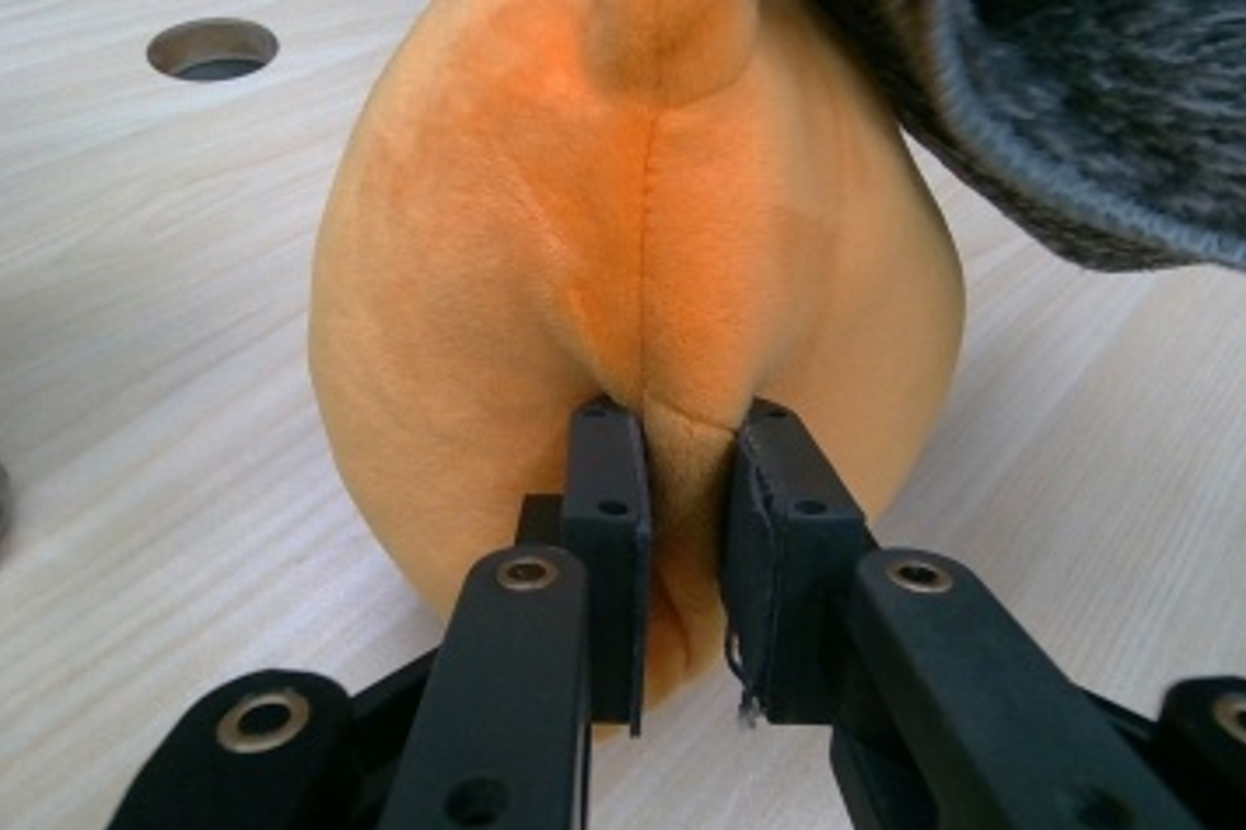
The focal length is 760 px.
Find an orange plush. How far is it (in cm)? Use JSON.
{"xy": [635, 222], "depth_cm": 8.3}
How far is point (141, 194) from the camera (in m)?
0.251
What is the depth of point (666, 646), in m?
0.101
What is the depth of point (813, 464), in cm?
8.2
